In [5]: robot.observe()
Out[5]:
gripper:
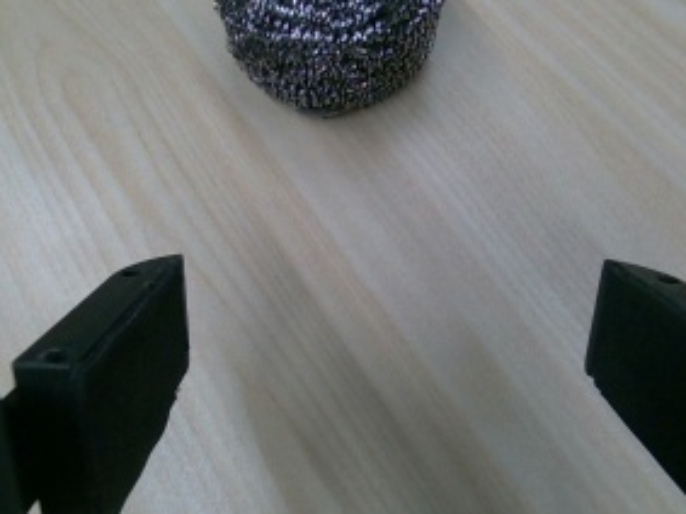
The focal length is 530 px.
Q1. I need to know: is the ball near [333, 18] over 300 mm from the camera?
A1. no

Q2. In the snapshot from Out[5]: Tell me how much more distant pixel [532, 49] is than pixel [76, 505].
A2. by 87 mm

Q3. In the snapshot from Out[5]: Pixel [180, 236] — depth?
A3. Around 144 mm.

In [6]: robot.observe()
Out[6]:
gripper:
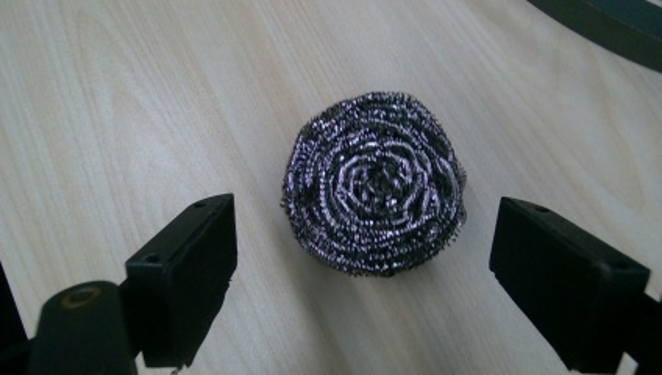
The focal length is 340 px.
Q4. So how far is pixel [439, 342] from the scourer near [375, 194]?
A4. That's roughly 72 mm.

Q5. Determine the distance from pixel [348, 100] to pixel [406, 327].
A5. Close to 88 mm.

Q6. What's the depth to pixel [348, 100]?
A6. The depth is 106 mm.

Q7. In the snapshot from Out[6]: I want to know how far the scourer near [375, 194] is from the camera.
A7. About 98 mm.

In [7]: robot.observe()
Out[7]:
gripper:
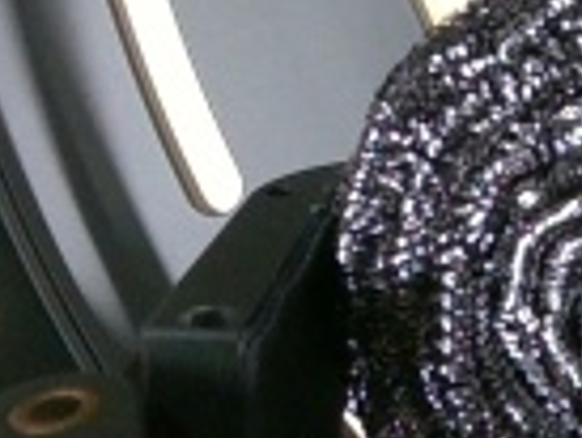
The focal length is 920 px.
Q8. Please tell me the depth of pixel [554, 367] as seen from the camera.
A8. Looks like 65 mm.

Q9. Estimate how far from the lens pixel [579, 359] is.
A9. It's roughly 65 mm from the lens.

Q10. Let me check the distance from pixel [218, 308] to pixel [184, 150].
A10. About 67 mm.

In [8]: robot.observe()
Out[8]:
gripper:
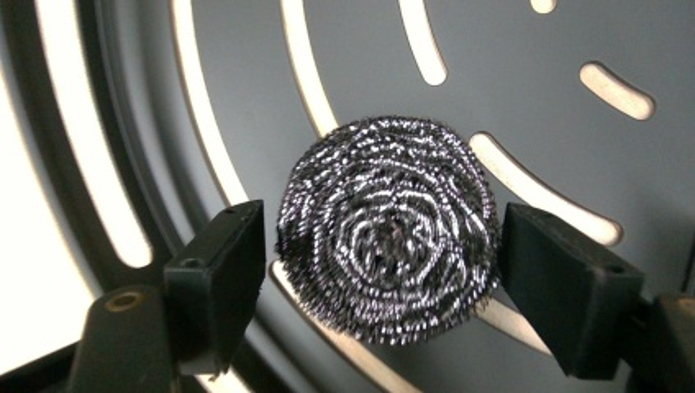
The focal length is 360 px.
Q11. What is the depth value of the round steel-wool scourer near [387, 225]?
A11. Depth: 72 mm.

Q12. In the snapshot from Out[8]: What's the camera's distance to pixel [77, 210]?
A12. It's about 133 mm away.

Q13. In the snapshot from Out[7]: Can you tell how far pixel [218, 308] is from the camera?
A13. That's 70 mm.

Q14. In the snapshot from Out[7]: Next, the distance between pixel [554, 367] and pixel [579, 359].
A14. Estimated: 2 mm.

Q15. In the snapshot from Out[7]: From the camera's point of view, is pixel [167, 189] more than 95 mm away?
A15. yes

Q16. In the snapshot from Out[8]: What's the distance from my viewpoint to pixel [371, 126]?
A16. 76 mm from the camera.

